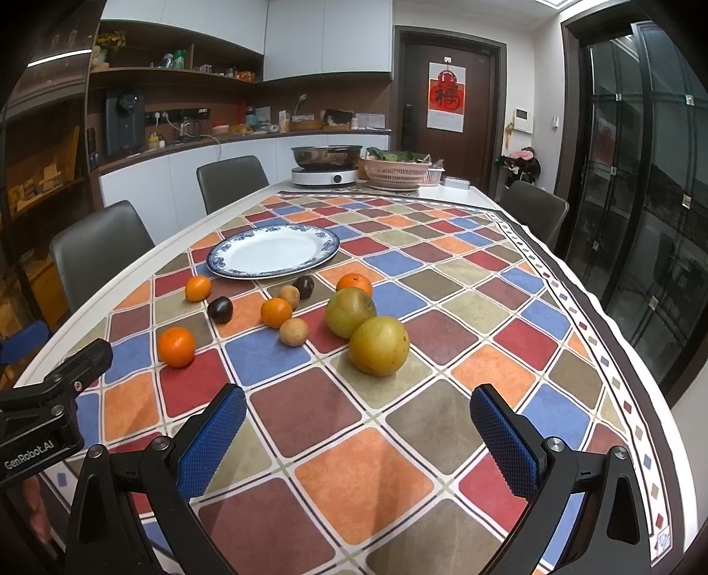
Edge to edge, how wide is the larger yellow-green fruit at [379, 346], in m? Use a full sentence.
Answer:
Measured across, the larger yellow-green fruit at [379, 346] comes to 0.046 metres.
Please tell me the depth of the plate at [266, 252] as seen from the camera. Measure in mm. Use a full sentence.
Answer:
The plate at [266, 252] lies at roughly 425 millimetres from the camera.
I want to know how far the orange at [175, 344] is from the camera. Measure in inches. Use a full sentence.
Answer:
Along the camera's viewing axis, the orange at [175, 344] is 8.1 inches out.
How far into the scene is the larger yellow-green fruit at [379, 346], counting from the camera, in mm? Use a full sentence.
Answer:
Seen from the camera, the larger yellow-green fruit at [379, 346] lies at a depth of 201 millimetres.
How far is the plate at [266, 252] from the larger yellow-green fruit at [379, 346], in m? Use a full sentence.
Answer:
Measured point to point, the plate at [266, 252] and the larger yellow-green fruit at [379, 346] are 0.302 metres apart.
